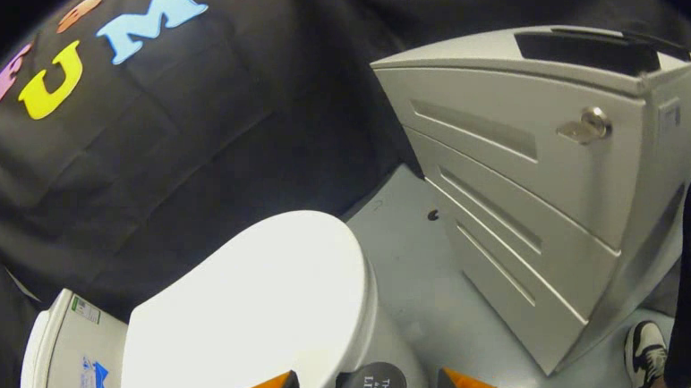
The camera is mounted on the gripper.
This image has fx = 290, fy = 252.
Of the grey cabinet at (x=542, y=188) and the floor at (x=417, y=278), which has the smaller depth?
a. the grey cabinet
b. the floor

a

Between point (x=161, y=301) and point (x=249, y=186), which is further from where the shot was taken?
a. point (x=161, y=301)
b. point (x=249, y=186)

b

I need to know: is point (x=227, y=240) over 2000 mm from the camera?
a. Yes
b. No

b

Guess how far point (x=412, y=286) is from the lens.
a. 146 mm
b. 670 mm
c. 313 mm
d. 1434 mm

b

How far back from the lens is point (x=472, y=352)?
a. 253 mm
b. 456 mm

b

